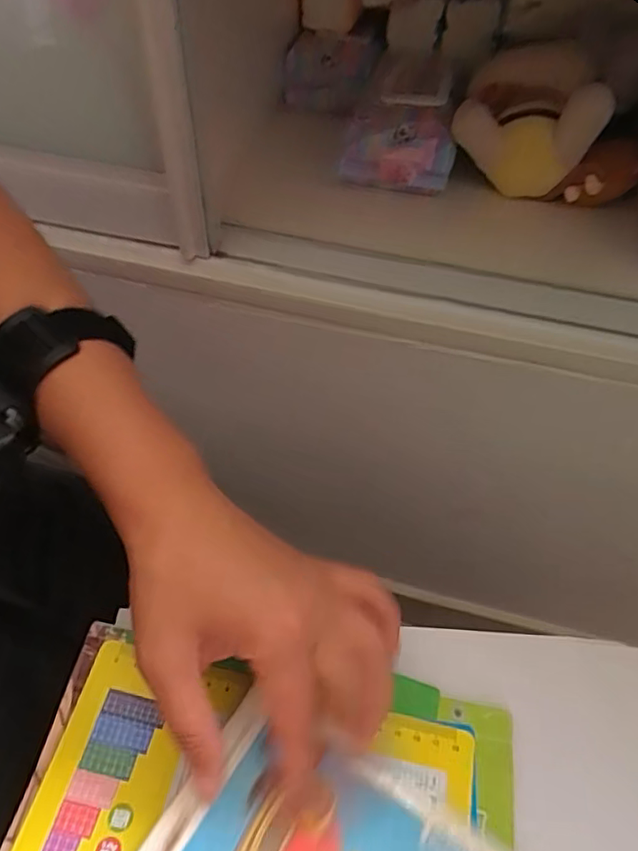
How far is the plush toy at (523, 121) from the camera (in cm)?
51.8
